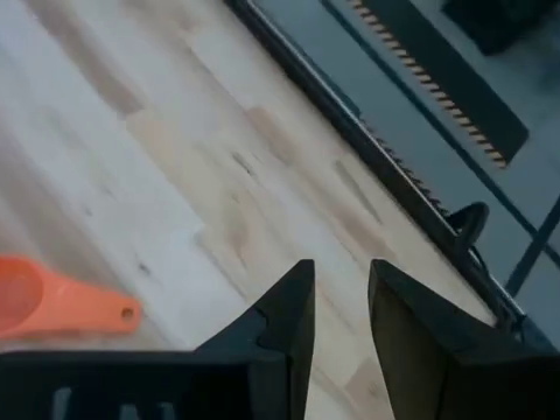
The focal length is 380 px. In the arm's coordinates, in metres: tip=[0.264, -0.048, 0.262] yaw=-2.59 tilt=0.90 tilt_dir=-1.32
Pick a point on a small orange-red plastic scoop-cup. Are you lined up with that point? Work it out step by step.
Small orange-red plastic scoop-cup: at (6, 299)
Going straight down, the gripper lands at: (212, 365)
Error right in the image ≈ -0.168 m
Error up in the image ≈ 0.040 m
Image right, in the arm's axes = (cos(yaw), sin(yaw)) = (cos(-2.59), sin(-2.59)) = (-0.852, -0.524)
Image up, in the arm's axes = (-sin(yaw), cos(yaw)) = (0.524, -0.852)
Move = error right · image right + error up · image up = -0.168 · (-0.852, -0.524) + 0.040 · (0.524, -0.852) = (0.164, 0.054) m
New position = tip + move = (0.264, -0.048) + (0.164, 0.054) = (0.428, 0.006) m
Distance to move = √(0.164² + 0.054²) = 0.173 m
Lined up (within 0.02 m)? 0.173 ≥ 0.02, so no
